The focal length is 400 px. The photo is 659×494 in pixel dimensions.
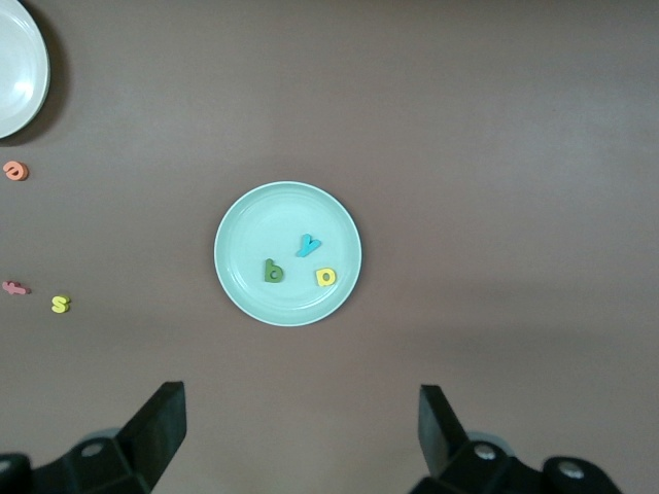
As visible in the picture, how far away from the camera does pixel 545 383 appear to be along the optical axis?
588 millimetres

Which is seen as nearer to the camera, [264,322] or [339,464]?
[264,322]

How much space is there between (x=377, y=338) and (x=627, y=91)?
0.475 metres

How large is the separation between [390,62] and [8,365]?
705 millimetres

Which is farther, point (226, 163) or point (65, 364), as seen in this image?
point (65, 364)

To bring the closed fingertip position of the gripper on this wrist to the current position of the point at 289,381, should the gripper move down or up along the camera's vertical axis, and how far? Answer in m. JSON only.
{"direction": "down", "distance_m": 0.138}

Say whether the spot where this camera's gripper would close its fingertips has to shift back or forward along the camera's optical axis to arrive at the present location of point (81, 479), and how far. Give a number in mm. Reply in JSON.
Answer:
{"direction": "back", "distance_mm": 69}

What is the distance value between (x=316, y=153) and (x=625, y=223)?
44.2 cm

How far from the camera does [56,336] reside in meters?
0.584

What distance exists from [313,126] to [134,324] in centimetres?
38.6

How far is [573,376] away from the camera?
586 mm

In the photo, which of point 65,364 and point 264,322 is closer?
point 264,322

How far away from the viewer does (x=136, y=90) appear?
53.0 centimetres

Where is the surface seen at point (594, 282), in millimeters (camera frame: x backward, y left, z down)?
(-565, -375, 48)

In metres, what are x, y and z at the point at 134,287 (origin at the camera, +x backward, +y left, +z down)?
(-0.572, 0.285, 0.056)

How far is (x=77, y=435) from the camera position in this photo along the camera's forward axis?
23.95 inches

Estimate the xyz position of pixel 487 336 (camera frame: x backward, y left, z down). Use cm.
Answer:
(-57.8, -22.6, 12.7)

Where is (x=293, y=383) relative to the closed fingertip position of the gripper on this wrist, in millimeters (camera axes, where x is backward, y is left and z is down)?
(-428, 46, 141)

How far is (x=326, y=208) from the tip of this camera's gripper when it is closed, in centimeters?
39.3

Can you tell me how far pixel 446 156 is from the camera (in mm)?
540

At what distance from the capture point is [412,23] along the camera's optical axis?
515 mm

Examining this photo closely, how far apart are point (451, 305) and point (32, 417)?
25.77 inches

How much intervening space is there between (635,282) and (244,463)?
0.639 m

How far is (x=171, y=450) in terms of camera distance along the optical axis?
0.138 m

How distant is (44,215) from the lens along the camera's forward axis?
0.557 metres
